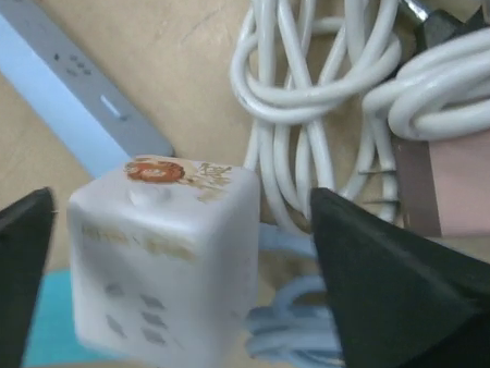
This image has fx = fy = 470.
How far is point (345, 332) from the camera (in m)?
0.115
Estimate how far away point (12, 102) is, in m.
0.327
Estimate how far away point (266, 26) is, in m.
0.199
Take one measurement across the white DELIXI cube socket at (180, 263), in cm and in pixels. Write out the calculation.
Real size ~ 5.5 cm
Endpoints: (71, 259), (256, 266)
Apparent size = sqrt((256 - 71)**2 + (266 - 259)**2) = 185 px
